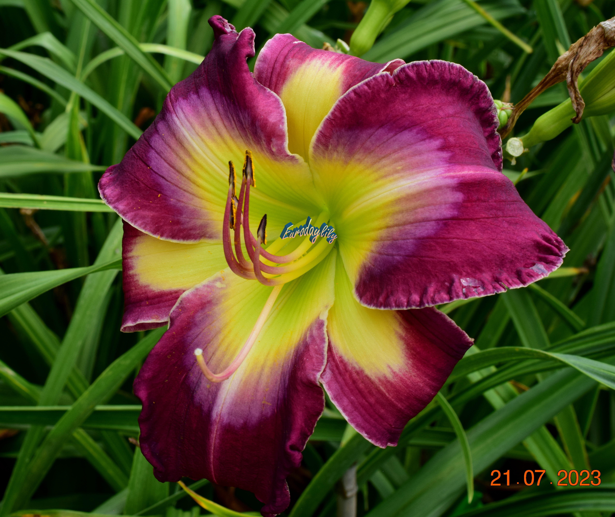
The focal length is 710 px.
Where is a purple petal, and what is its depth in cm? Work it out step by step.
Pixel: (426, 192)
Edge pixels: (363, 83), (485, 293)
Size in the image = √((485 - 363)² + (293 - 83)²) = 243 px
Physical size ≈ 7.6 cm
Distance from the camera = focal length × physical size / size in the image = 710 × 7.6 / 243 = 22.2 cm
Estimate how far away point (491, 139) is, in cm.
22.9
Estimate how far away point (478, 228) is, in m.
0.214
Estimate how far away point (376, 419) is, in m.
0.233
